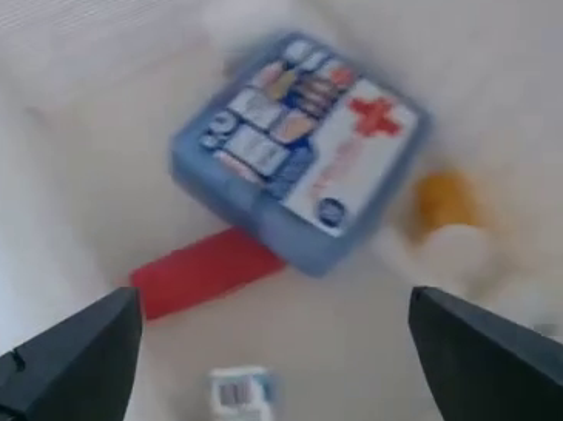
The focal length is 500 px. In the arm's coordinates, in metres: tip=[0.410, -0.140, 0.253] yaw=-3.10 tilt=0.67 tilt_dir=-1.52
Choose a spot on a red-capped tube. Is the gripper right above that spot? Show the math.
Red-capped tube: pixel (199, 269)
Where the gripper would land: (264, 368)
Error right in the image ~ -0.044 m
Error up in the image ~ 0.069 m
Image right, in the arm's axes = (cos(yaw), sin(yaw)) = (cos(-3.10), sin(-3.10)) = (-0.999, -0.042)
Image up, in the arm's axes = (-sin(yaw), cos(yaw)) = (0.042, -0.999)
Move = error right * image right + error up * image up = -0.044 * (-0.999, -0.042) + 0.069 * (0.042, -0.999) = (0.047, -0.067) m
New position = tip + move = (0.410, -0.140) + (0.047, -0.067) = (0.457, -0.207) m
Length of the move = sqrt(0.047**2 + (-0.067)**2) = 0.082 m
Lined up (within 0.02 m)? 0.082 >= 0.02, so no
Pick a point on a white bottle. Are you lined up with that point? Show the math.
White bottle: pixel (244, 415)
Where the gripper would land: (264, 368)
Error right in the image ~ -0.013 m
Error up in the image ~ -0.027 m
Image right, in the arm's axes = (cos(yaw), sin(yaw)) = (cos(-3.10), sin(-3.10)) = (-0.999, -0.042)
Image up, in the arm's axes = (-sin(yaw), cos(yaw)) = (0.042, -0.999)
Move = error right * image right + error up * image up = -0.013 * (-0.999, -0.042) + (-0.027) * (0.042, -0.999) = (0.012, 0.028) m
New position = tip + move = (0.410, -0.140) + (0.012, 0.028) = (0.422, -0.112) m
Length of the move = sqrt(0.012**2 + 0.028**2) = 0.030 m
Lined up (within 0.02 m)? 0.030 >= 0.02, so no
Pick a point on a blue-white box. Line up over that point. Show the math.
Blue-white box: pixel (301, 148)
Where the gripper would land: (264, 368)
Error right in the image ~ 0.026 m
Error up in the image ~ 0.141 m
Image right, in the arm's axes = (cos(yaw), sin(yaw)) = (cos(-3.10), sin(-3.10)) = (-0.999, -0.042)
Image up, in the arm's axes = (-sin(yaw), cos(yaw)) = (0.042, -0.999)
Move = error right * image right + error up * image up = 0.026 * (-0.999, -0.042) + 0.141 * (0.042, -0.999) = (-0.020, -0.142) m
New position = tip + move = (0.410, -0.140) + (-0.020, -0.142) = (0.390, -0.282) m
Length of the move = sqrt((-0.020)**2 + (-0.142)**2) = 0.143 m
Lined up before the move (within 0.02 m)? 0.143 >= 0.02, so no
